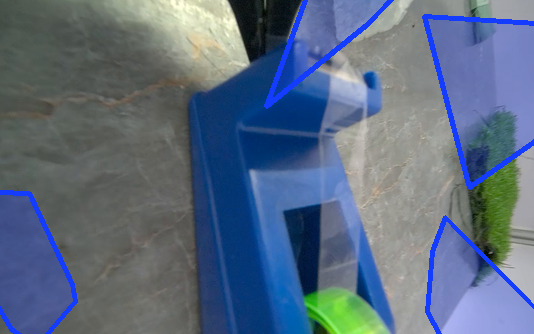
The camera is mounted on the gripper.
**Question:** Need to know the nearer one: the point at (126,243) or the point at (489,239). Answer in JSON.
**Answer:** {"value": "point at (126,243)"}

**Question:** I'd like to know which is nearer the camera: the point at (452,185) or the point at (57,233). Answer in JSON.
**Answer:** {"value": "point at (57,233)"}

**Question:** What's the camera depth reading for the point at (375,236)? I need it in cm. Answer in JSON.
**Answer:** {"value_cm": 18.6}

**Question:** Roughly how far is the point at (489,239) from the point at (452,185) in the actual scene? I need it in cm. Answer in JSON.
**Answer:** {"value_cm": 16.2}

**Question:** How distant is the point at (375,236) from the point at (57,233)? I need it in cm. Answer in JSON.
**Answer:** {"value_cm": 21.2}

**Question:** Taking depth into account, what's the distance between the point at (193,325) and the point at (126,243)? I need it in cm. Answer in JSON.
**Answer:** {"value_cm": 4.8}

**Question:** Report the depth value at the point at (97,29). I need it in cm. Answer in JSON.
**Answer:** {"value_cm": 8.3}

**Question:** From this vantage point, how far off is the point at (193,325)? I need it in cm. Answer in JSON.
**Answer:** {"value_cm": 9.4}

